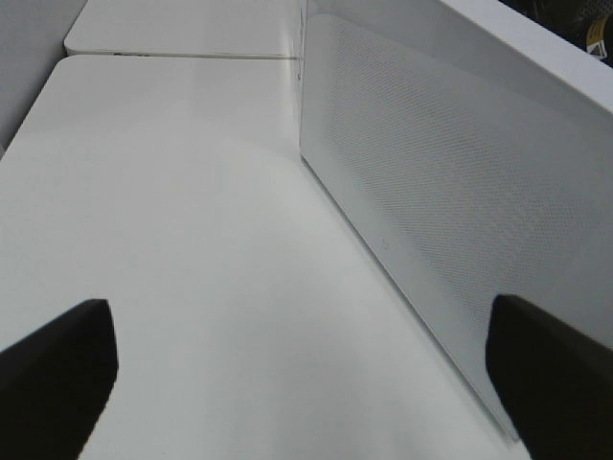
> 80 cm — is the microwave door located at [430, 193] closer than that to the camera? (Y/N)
Y
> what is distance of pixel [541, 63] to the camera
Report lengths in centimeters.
about 22.0 cm
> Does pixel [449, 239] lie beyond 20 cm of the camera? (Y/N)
Y
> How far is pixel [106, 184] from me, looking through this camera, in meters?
about 0.509 m
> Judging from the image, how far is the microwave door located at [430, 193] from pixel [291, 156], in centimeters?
about 24.1 cm
